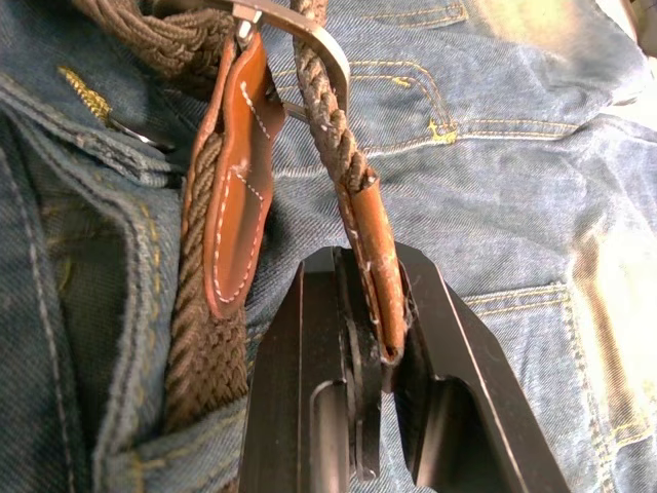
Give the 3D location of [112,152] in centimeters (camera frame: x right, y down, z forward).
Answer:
(-5.3, -2.2, 9.7)

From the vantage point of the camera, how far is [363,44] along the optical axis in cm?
17.9

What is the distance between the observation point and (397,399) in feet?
0.23

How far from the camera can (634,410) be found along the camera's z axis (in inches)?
9.87

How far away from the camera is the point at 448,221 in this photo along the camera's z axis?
0.642 ft

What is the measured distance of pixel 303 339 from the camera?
62 mm

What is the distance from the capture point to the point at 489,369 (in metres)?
0.06

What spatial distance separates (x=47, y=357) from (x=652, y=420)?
33.4cm

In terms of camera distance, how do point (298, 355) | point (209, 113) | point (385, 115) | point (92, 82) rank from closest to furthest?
point (298, 355) < point (209, 113) < point (92, 82) < point (385, 115)

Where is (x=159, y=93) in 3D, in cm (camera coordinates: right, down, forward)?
(-5.3, -4.7, 12.6)

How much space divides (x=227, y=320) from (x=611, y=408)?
25.7 cm

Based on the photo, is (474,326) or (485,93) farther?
(485,93)

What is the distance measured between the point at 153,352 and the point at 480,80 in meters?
0.22

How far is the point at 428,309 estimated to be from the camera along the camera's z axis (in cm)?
6.6

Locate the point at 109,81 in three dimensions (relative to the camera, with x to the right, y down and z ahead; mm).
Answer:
(-64, -47, 116)

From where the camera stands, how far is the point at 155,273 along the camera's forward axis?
3.10 inches

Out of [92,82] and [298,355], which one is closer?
[298,355]

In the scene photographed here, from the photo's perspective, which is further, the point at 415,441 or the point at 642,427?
the point at 642,427

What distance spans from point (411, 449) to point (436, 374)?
0.055ft

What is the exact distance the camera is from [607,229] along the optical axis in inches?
11.37

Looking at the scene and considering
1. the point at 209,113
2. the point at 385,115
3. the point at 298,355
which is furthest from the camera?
the point at 385,115

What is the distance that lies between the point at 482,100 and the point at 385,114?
0.248ft

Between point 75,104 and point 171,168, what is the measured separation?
31 mm
